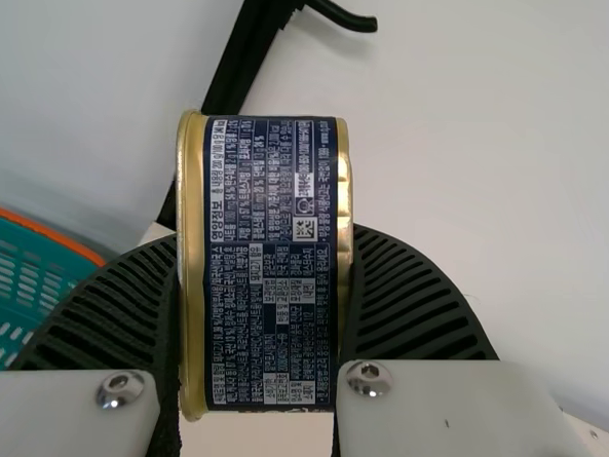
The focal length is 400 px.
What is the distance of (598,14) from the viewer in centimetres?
40.9

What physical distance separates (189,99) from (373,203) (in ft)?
0.964

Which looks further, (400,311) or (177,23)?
(177,23)

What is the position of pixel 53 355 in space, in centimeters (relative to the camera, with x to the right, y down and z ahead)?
(-4.9, 2.5, 7.8)

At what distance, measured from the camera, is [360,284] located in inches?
3.95

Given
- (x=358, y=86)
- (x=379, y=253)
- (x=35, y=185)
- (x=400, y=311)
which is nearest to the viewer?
(x=400, y=311)

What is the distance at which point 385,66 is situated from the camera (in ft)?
1.534

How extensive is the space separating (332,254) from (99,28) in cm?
49.7

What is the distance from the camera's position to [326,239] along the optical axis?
10.5cm

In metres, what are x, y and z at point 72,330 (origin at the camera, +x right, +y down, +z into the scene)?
(-0.048, 0.021, 0.082)

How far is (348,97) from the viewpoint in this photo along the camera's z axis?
0.497 m

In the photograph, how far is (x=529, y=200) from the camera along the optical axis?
55.6 cm

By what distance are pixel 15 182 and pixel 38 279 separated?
0.588 ft

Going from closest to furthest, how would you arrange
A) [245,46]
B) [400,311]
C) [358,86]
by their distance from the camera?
[400,311]
[245,46]
[358,86]

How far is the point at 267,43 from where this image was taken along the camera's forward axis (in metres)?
0.398

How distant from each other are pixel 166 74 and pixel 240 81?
0.406 ft

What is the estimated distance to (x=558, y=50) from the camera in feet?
1.427

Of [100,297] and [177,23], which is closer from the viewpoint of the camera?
[100,297]

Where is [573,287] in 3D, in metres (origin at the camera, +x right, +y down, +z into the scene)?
(0.427, 0.093, 0.636)

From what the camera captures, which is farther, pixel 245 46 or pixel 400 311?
pixel 245 46

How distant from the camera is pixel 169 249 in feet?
0.382

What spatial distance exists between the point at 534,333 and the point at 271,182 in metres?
0.774

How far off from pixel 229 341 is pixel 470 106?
476 millimetres
